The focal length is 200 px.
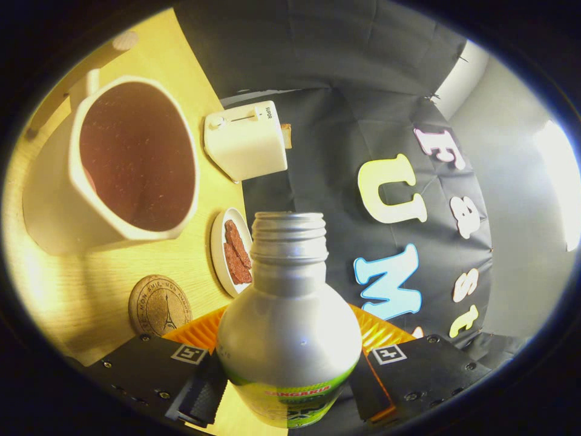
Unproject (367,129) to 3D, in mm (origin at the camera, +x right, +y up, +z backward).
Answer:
(345, 461, -762)

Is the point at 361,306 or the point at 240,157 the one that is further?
the point at 361,306

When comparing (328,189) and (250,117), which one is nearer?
(250,117)

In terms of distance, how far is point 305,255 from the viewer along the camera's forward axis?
0.076 metres

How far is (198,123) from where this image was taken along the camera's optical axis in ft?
1.102

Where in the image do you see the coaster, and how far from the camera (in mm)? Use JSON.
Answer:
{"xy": [160, 306], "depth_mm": 133}

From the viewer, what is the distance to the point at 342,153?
0.731 meters

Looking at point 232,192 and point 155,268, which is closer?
point 155,268

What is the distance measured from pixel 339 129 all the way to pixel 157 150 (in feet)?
2.677

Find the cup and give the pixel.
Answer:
(125, 163)

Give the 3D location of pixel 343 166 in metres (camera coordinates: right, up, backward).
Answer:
(0.202, 0.226, -0.720)

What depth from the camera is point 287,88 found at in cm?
77.4

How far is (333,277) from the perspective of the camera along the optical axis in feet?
2.114

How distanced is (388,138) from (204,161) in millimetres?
798

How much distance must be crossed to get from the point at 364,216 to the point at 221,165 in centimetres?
52.5

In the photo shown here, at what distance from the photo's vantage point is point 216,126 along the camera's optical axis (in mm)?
320

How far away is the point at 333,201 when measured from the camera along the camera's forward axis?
0.693 meters

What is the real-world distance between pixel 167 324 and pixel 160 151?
0.165m

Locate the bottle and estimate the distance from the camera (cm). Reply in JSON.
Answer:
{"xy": [288, 327], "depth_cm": 6.5}

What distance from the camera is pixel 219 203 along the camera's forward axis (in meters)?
0.378
